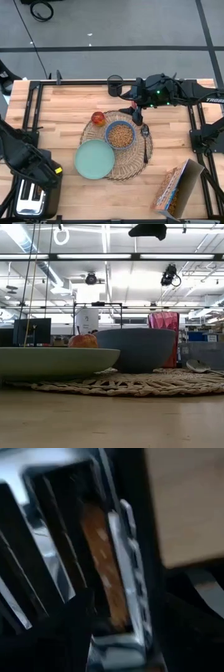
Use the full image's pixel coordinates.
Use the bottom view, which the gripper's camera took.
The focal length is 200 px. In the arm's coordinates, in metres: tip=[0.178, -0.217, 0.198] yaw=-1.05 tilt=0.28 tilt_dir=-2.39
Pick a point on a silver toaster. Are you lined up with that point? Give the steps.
Silver toaster: pixel (55, 529)
Spot straight below the gripper: (117, 559)
Gap right in the image ≈ -0.038 m
Gap up in the image ≈ 0.024 m
Image right, in the arm's axes = (cos(yaw), sin(yaw)) = (cos(-1.05), sin(-1.05)) = (0.498, -0.867)
Image up, in the arm's axes = (-sin(yaw), cos(yaw)) = (0.867, 0.498)
Move = gap right · image right + gap up · image up = -0.038 · (0.498, -0.867) + 0.024 · (0.867, 0.498) = (0.002, 0.045) m
New position = tip + move = (0.178, -0.217) + (0.002, 0.045) = (0.180, -0.172) m
Distance to move = √(0.002² + 0.045²) = 0.045 m
Lined up (within 0.02 m)? 0.045 ≥ 0.02, so no
